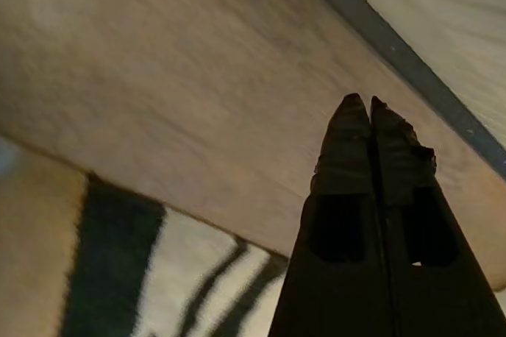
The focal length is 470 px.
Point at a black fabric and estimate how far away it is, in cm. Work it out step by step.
Location: (123, 217)
Edge pixels: (71, 275), (140, 291)
Span in pixels = sqrt((140 - 71)**2 + (291 - 275)**2) = 71 px
Physical span ~ 7.9 cm
Distance from the camera = focal length * physical span / span in pixels = 470 * 7.9 / 71 = 52.3 cm
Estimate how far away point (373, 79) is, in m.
0.60
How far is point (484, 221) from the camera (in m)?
0.81
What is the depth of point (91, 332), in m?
0.56
